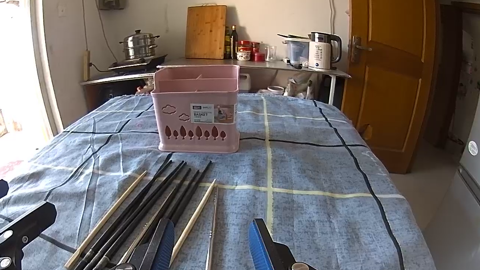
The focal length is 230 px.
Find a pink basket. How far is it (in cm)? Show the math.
Pixel: (195, 100)
Edge pixels: (154, 109), (236, 109)
Span in pixels = 236 − 154 = 82 px
Real span ≈ 14.0 cm
Distance from the camera = focal length × real span / span in pixels = 230 × 14.0 / 82 = 39.3 cm
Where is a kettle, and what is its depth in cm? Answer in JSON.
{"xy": [321, 54], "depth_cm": 109.4}
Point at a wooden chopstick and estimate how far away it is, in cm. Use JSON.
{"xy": [76, 255], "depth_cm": 21.5}
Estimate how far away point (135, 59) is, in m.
1.415
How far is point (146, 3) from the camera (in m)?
1.490
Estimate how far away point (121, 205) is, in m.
0.294
